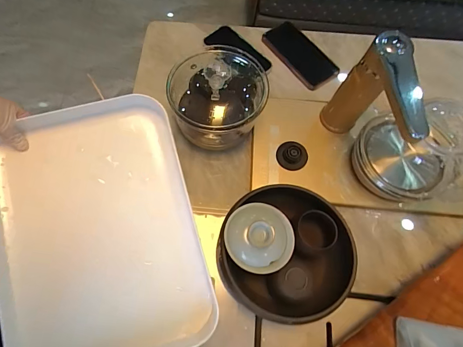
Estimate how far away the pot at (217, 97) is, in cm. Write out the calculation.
Edges: (217, 45), (217, 150)
Real size parallel to the image plane: about 18.1 cm
Size in pixels = 150 - 45 = 105 px
Focal length: about 310 px
Distance from the camera = focal length * real size / size in pixels = 310 * 18.1 / 105 = 53.4 cm
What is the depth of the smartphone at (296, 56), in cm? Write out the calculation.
Edges: (273, 27), (326, 83)
Real size parallel to the image plane: about 15.5 cm
Size in pixels = sqrt((326 - 273)^2 + (83 - 27)^2) = 77 px
Distance from the camera = focal length * real size / size in pixels = 310 * 15.5 / 77 = 62.4 cm
